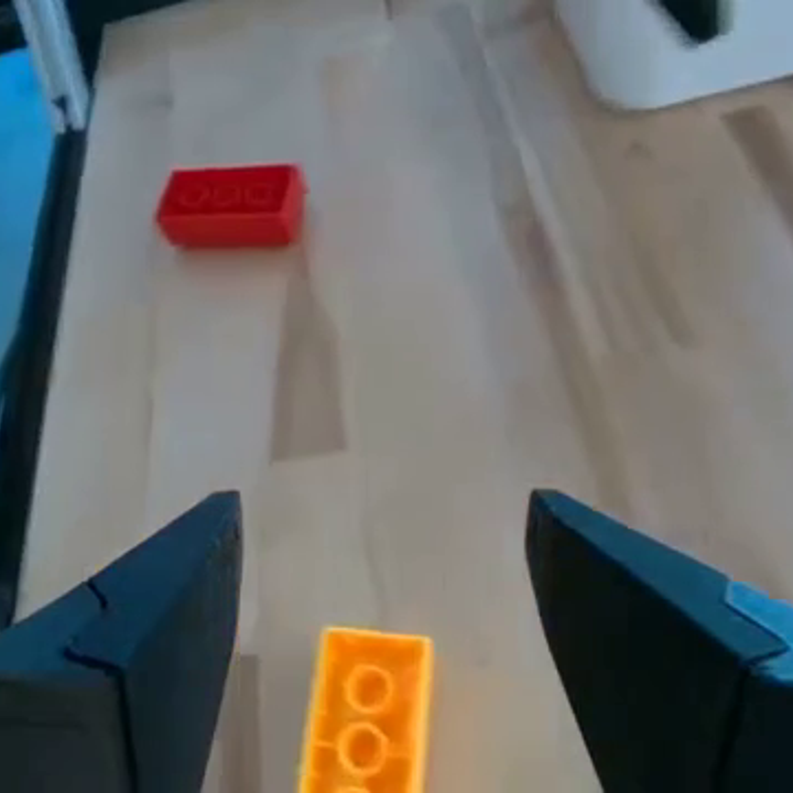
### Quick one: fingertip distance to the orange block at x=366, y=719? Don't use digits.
eleven centimetres

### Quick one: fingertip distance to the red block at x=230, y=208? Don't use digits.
twenty-five centimetres

